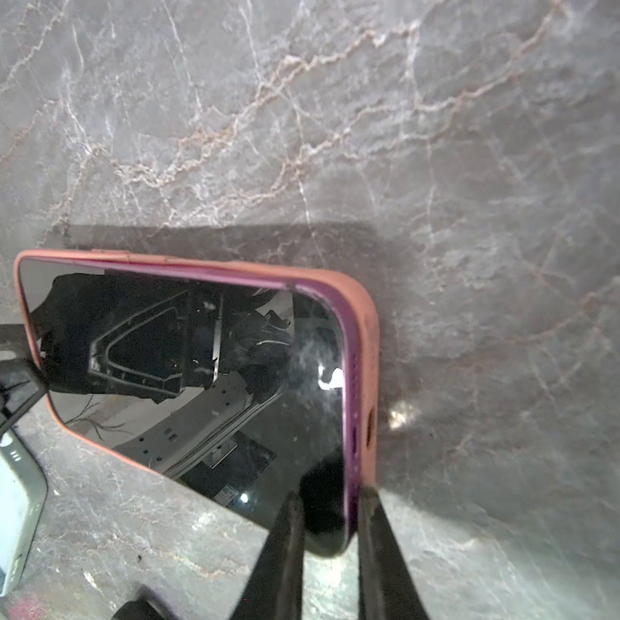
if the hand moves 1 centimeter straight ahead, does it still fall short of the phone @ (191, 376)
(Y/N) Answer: Y.
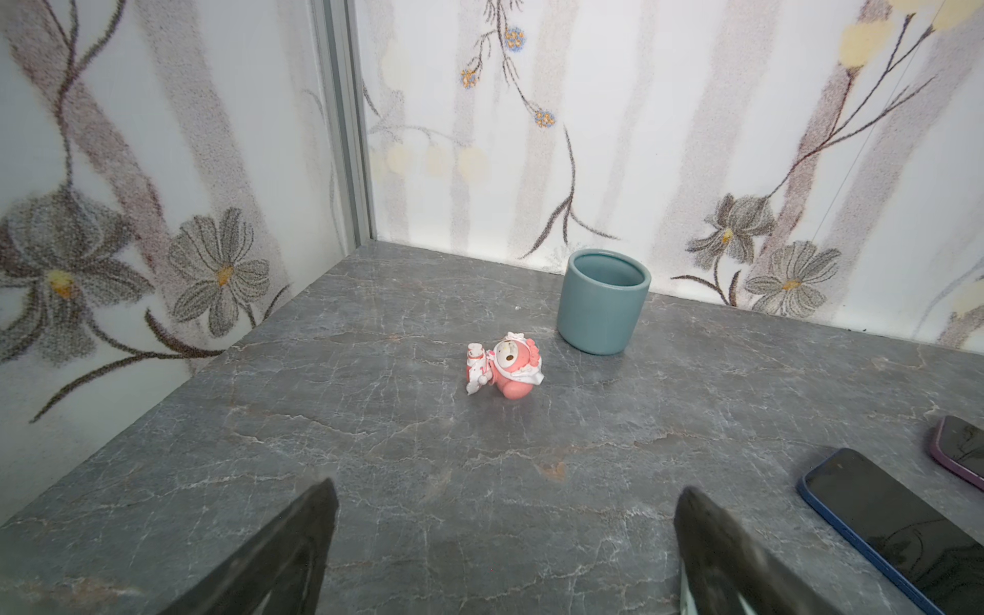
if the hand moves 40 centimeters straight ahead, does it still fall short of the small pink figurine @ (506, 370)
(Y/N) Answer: N.
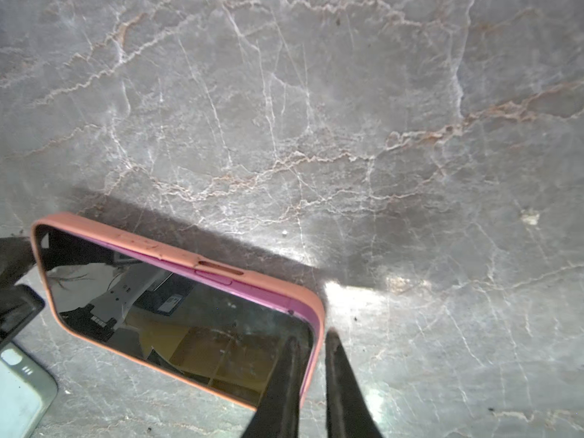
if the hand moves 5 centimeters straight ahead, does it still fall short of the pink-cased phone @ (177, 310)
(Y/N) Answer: N.
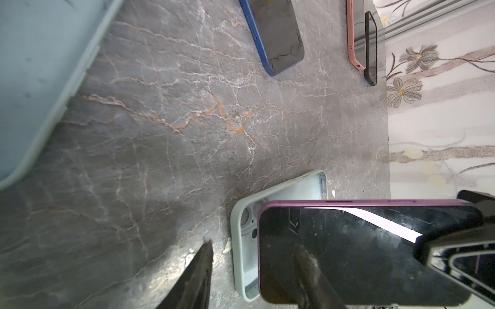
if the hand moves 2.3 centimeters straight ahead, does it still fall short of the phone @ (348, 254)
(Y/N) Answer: N.
